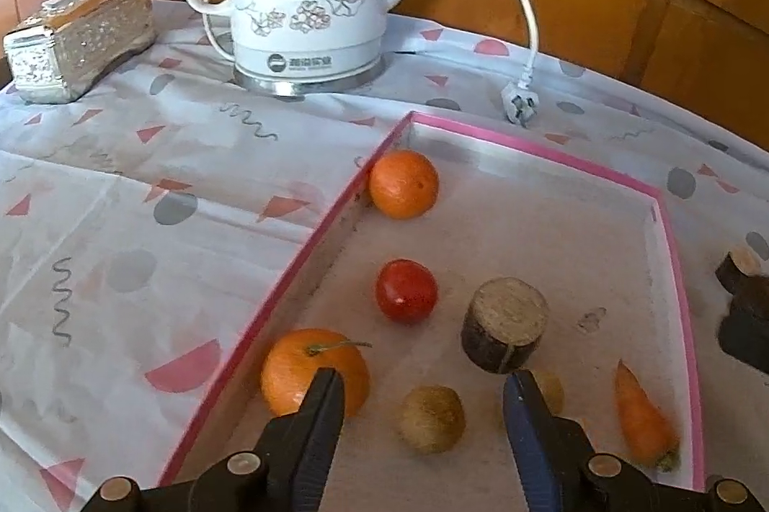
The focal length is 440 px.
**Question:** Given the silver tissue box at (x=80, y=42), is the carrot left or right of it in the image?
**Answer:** right

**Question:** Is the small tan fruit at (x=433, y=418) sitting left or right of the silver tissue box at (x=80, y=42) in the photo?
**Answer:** right

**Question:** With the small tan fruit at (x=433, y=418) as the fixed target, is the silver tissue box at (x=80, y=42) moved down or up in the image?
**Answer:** down

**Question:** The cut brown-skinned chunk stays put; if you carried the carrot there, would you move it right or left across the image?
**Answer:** left

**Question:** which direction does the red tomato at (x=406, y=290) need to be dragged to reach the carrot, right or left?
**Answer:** right

